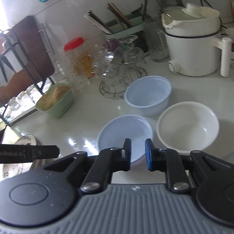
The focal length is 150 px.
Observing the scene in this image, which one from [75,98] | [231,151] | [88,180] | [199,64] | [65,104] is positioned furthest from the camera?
[75,98]

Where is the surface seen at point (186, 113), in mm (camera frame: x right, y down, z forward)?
(148, -6, 300)

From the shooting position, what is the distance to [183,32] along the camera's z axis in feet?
1.00

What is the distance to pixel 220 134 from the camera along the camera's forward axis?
26.2 cm

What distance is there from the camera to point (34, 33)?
1.658ft

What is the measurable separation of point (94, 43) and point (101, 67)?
19.6cm

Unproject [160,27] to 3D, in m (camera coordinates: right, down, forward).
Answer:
(0.133, -0.289, 0.415)

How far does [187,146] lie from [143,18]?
1.653ft

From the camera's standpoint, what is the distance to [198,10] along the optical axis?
28.7cm

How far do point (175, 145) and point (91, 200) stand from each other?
0.898 feet

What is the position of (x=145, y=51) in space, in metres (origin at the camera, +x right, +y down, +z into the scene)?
(0.112, -0.260, 0.559)

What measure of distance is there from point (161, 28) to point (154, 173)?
0.43m

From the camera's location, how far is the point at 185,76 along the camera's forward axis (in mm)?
414

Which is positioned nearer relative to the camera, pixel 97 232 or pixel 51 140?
pixel 97 232

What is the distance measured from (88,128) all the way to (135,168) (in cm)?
18.8

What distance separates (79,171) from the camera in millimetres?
77

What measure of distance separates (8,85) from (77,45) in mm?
400

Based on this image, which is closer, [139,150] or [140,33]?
[139,150]

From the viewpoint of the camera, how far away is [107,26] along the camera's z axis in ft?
1.79

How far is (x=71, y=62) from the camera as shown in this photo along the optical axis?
50.4 cm

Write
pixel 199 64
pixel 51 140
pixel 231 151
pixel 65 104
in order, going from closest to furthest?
pixel 231 151 → pixel 199 64 → pixel 51 140 → pixel 65 104

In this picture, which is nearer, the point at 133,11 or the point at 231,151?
the point at 231,151

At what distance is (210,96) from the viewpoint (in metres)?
0.33
